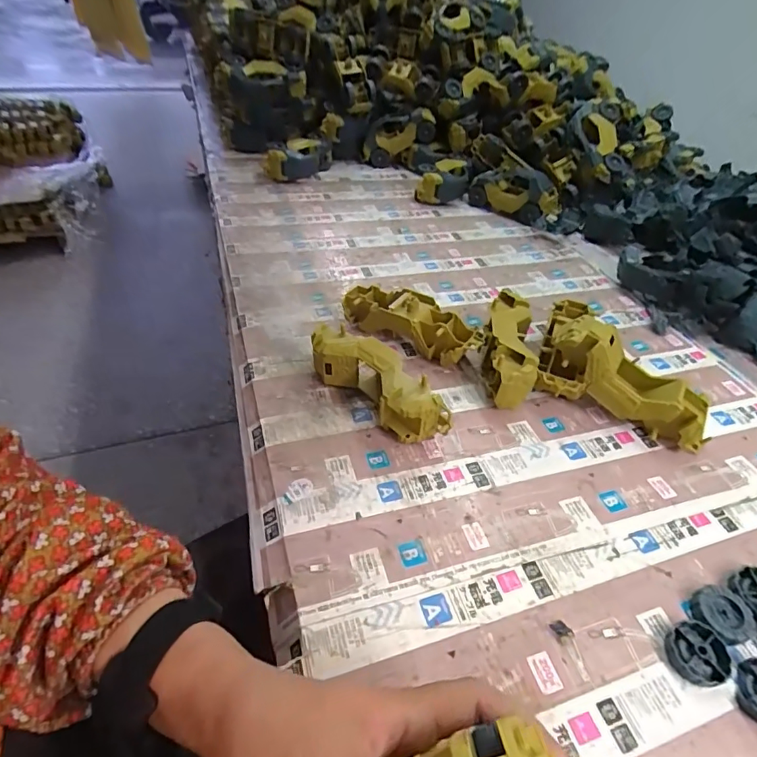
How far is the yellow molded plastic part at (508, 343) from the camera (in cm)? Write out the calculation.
Endpoints: (513, 293), (501, 409)
Actual span ≈ 13.4 cm
Apparent span = √((513 − 501)² + (409 − 293)²) = 117 px
Focal length ≈ 470 px
Depth = focal length × actual span / apparent span = 470 × 13.4 / 117 = 53.8 cm
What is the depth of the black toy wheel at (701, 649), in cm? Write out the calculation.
Endpoints: (665, 653), (728, 653)
Actual span ≈ 4.4 cm
Apparent span = 728 − 665 = 63 px
Depth = focal length × actual span / apparent span = 470 × 4.4 / 63 = 32.8 cm
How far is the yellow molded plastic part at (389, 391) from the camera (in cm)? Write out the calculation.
Endpoints: (313, 330), (446, 431)
Actual span ≈ 16.8 cm
Apparent span = √((446 − 313)² + (431 − 330)²) = 167 px
Depth = focal length × actual span / apparent span = 470 × 16.8 / 167 = 47.3 cm
